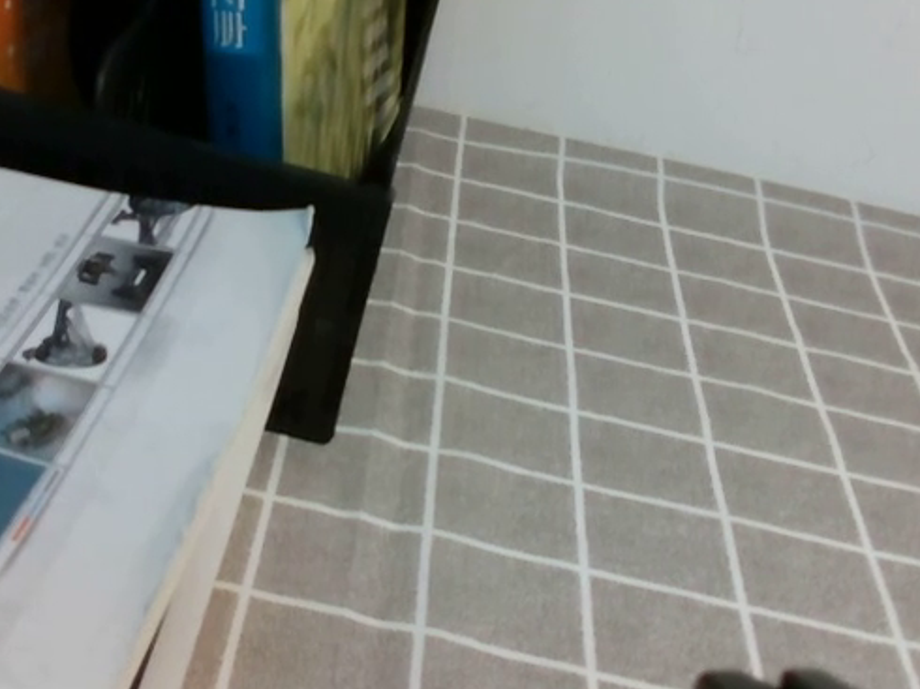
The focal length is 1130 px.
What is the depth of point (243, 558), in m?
0.324
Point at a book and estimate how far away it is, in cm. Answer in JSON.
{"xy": [305, 47], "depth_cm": 38.4}
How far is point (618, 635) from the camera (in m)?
0.331
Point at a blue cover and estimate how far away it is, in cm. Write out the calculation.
Location: (241, 2)
Edges: (206, 68), (279, 66)
Apparent span = √((279 - 206)² + (68 - 66)²) = 73 px
Physical span ≈ 2.3 cm
Depth = focal length · physical span / apparent span = 1130 · 2.3 / 73 = 35.6 cm
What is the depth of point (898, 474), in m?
0.418
